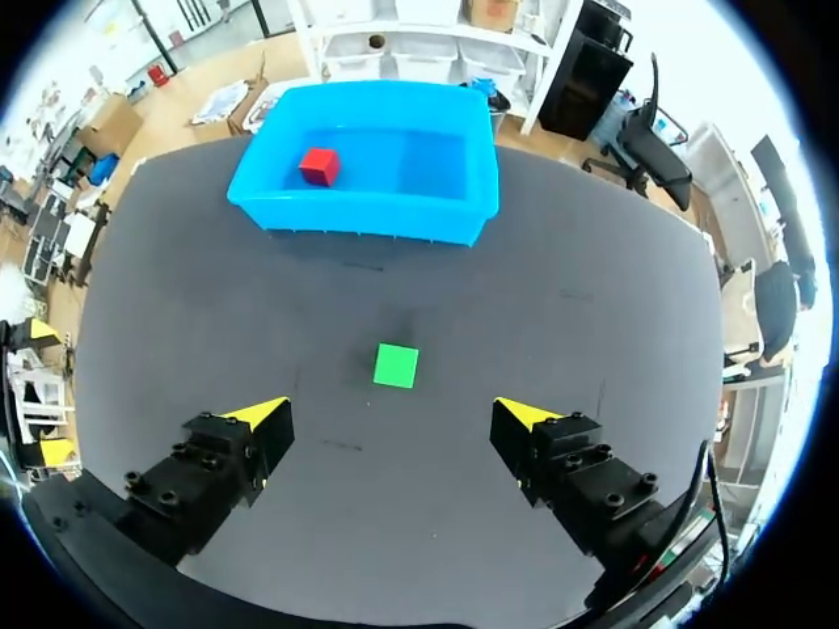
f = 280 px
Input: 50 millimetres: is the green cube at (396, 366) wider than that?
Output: Nope
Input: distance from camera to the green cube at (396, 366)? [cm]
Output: 19.9 centimetres
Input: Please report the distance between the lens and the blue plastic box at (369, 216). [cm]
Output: 21.9 centimetres
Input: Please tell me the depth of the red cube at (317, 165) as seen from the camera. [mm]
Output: 239 millimetres
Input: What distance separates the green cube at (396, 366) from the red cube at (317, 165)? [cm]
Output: 20.3 centimetres
